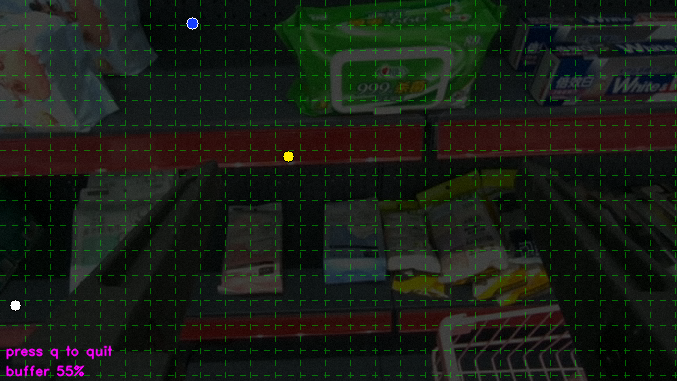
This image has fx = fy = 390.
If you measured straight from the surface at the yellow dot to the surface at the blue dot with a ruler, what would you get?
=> That's roughly 34.3 cm.
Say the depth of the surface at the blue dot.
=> About 59.3 cm.
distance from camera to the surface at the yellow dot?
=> Looks like 40.0 cm.
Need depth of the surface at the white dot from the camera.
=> The camera is 73.8 cm from the surface at the white dot.
